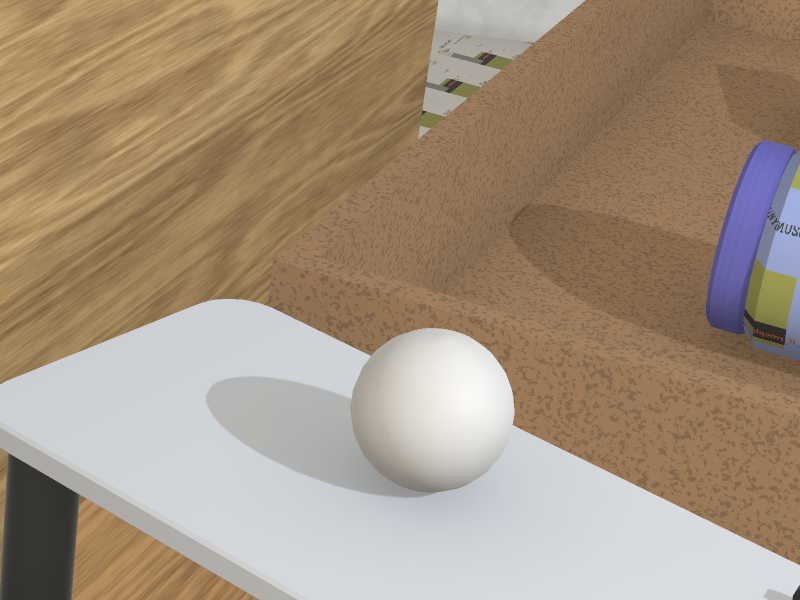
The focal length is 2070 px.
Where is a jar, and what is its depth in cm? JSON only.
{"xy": [761, 254], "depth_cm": 76.4}
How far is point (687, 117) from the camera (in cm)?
103.4
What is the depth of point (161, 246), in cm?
108.6
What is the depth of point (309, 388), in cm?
58.9
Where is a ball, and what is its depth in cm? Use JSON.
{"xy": [432, 410], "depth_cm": 52.1}
